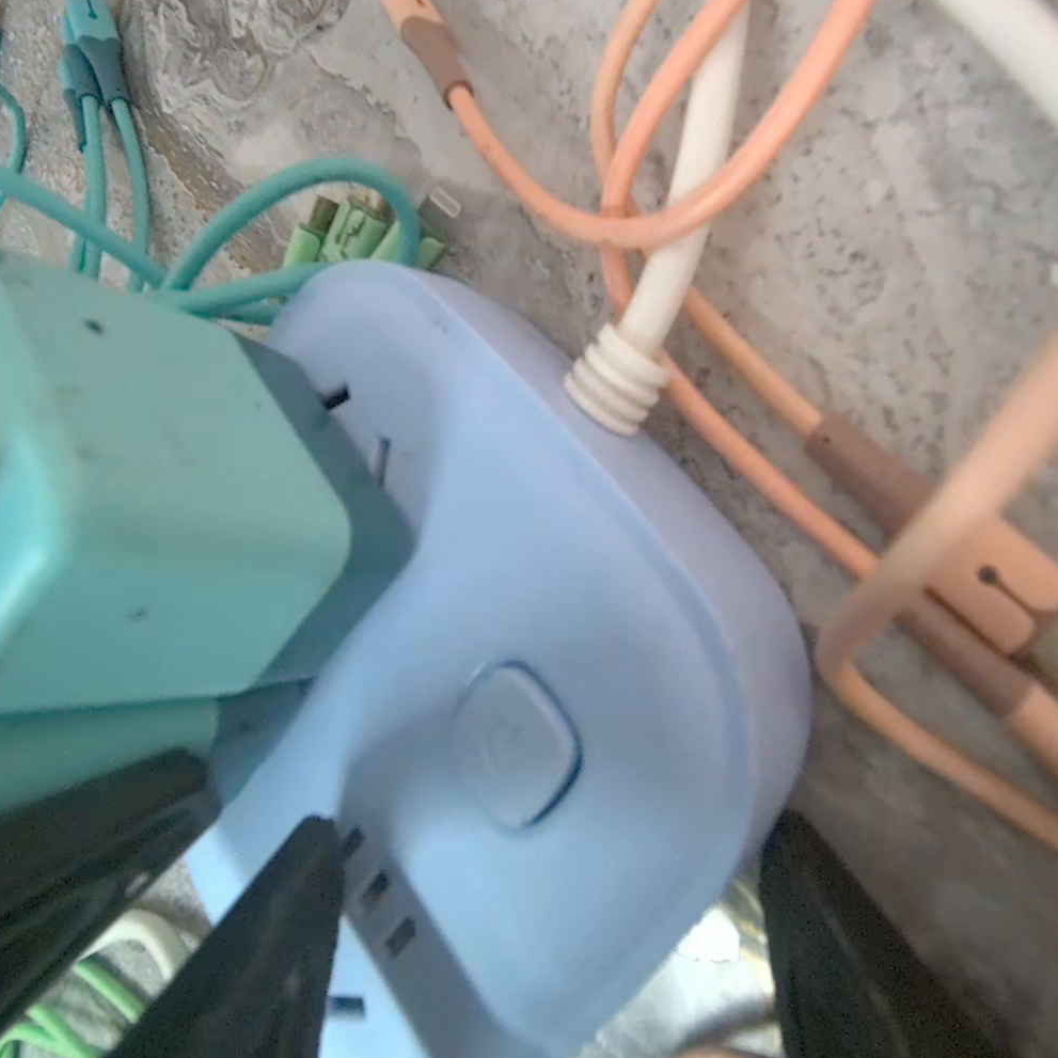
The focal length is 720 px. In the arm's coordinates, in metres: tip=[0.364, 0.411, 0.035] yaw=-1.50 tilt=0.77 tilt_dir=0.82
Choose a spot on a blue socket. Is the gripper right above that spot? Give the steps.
Blue socket: at (577, 539)
Spot straight below the gripper: (545, 854)
Error right in the picture ≈ 0.011 m
Error up in the picture ≈ 0.039 m
Picture right, in the arm's axes = (cos(yaw), sin(yaw)) = (cos(-1.50), sin(-1.50)) = (0.071, -0.997)
Picture up, in the arm's axes = (-sin(yaw), cos(yaw)) = (0.997, 0.071)
Move = error right × picture right + error up × picture up = 0.011 × (0.071, -0.997) + 0.039 × (0.997, 0.071) = (0.040, -0.008) m
Goal = tip + move = (0.364, 0.411) + (0.040, -0.008) = (0.404, 0.403) m
Length of the move = √(0.040² + (-0.008)²) = 0.041 m
Lined up (within 0.02 m)? 0.041 ≥ 0.02, so no
